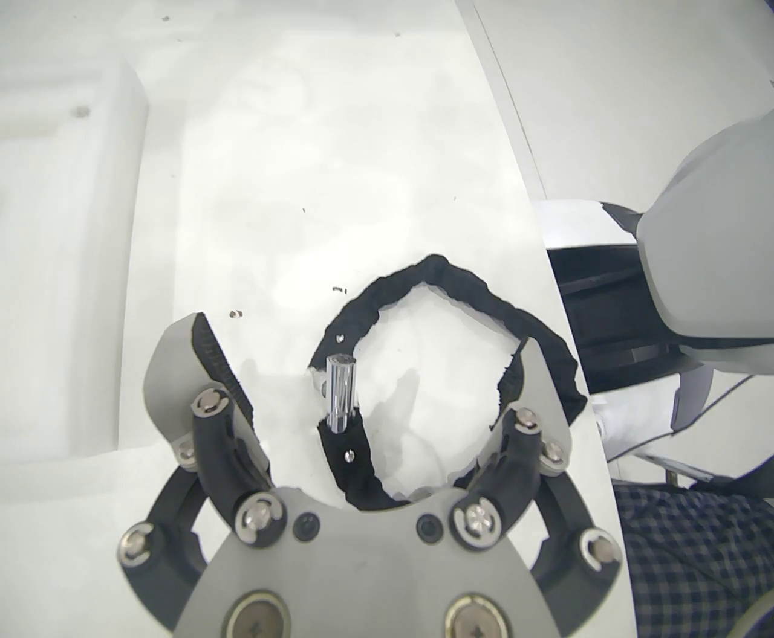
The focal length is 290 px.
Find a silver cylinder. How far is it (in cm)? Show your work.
Location: (339, 390)
Opposite edges: (338, 354), (338, 433)
Size in the image = 433 - 354 = 79 px
Actual size ≈ 4.9 cm
Distance = focal length * actual size / size in the image = 290 * 4.9 / 79 = 18.0 cm
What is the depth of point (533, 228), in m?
0.285
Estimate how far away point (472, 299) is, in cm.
23.8
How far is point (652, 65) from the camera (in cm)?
158.1
